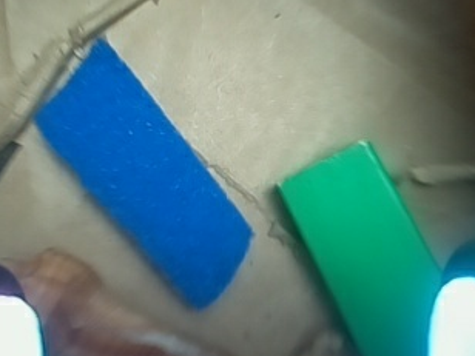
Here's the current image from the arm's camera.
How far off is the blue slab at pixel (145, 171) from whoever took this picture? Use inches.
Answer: The blue slab at pixel (145, 171) sits about 5.4 inches away.
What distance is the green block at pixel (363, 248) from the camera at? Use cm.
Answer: It's about 14.1 centimeters away.
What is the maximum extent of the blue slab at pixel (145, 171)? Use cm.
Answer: That's around 7.0 centimeters.
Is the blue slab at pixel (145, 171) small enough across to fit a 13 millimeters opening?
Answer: no
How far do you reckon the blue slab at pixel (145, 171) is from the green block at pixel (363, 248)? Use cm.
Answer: About 6.4 centimeters apart.
